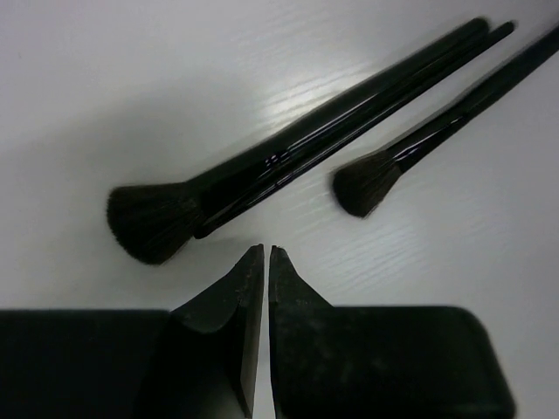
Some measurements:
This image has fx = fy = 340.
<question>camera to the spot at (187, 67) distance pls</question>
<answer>roughly 14.0 centimetres</answer>
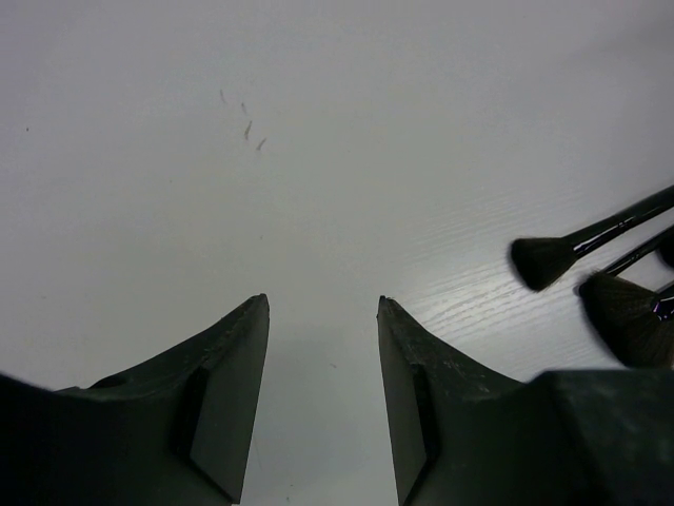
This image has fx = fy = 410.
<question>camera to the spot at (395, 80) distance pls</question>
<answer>roughly 33.1 centimetres</answer>
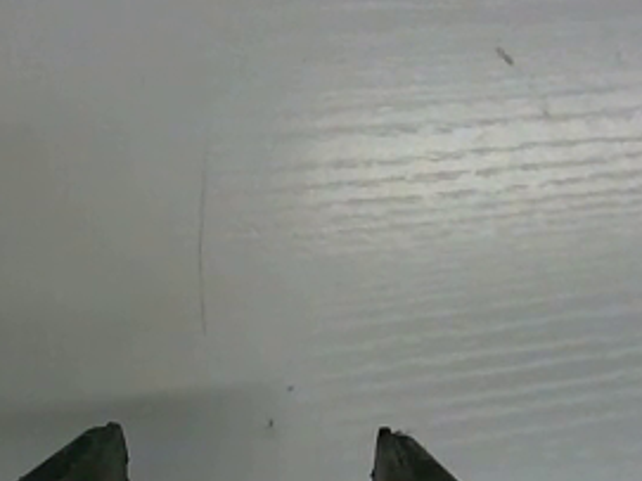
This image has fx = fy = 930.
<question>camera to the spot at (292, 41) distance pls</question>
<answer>roughly 19.5 centimetres</answer>
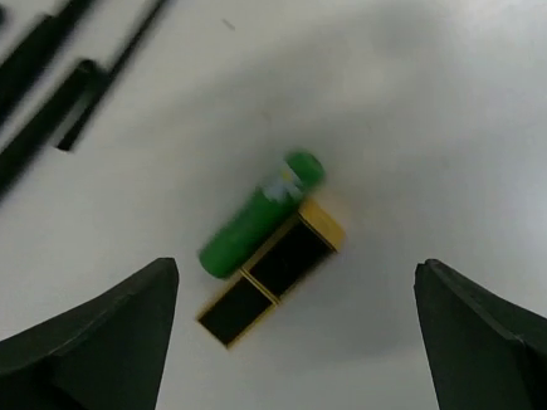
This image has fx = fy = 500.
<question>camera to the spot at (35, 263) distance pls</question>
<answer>roughly 26.9 centimetres</answer>
